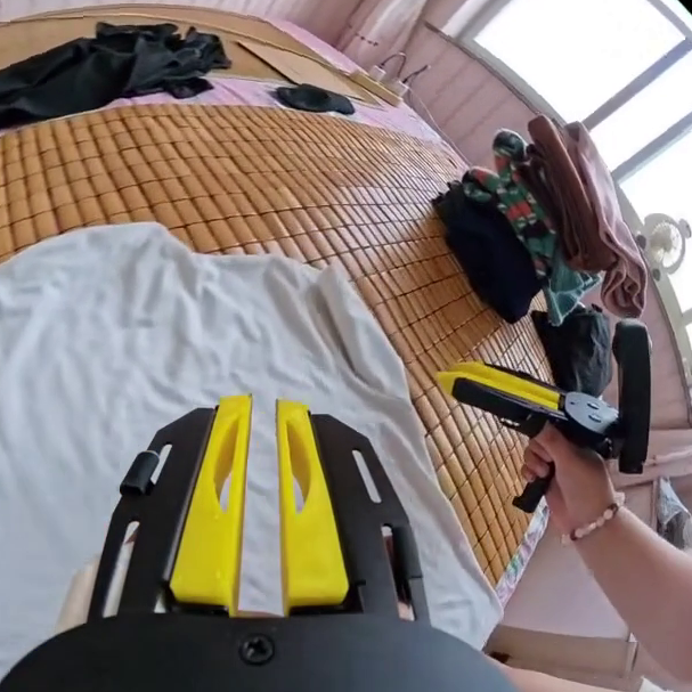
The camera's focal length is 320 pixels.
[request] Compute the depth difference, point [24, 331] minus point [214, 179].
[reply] -20.5 centimeters
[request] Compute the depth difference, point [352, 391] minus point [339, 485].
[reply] 27.3 centimeters
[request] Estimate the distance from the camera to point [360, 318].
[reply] 38.5 centimeters
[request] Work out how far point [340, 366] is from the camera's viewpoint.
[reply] 36.0 centimeters
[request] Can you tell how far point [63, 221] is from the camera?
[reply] 24.8 centimeters
